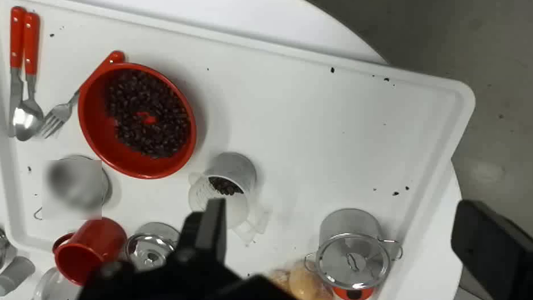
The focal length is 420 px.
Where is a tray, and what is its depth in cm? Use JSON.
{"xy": [281, 103], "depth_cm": 56.0}
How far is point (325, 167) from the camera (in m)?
0.594
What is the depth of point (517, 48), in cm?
113.8
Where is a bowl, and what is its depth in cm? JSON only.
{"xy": [123, 160], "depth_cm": 60.4}
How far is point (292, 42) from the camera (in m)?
0.518
